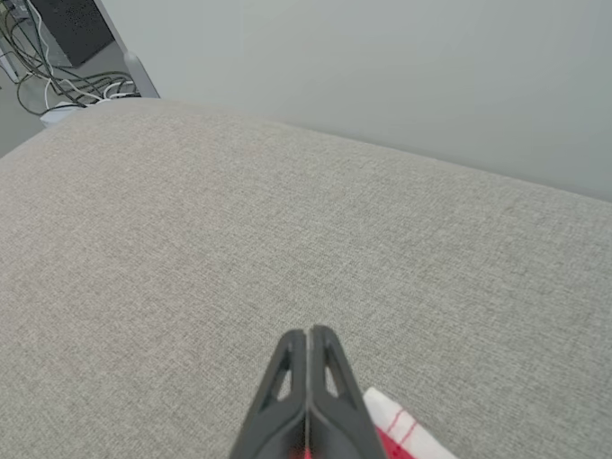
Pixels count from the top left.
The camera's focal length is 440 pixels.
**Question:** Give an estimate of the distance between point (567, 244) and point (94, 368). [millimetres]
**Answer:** 250 millimetres

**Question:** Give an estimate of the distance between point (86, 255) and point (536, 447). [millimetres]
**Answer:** 273 millimetres

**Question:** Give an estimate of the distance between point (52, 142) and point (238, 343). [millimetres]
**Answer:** 352 millimetres

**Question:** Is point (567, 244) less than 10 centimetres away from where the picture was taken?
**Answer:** no

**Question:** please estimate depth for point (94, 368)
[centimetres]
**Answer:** 21.7 centimetres

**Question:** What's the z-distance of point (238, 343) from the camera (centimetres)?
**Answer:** 21.2 centimetres

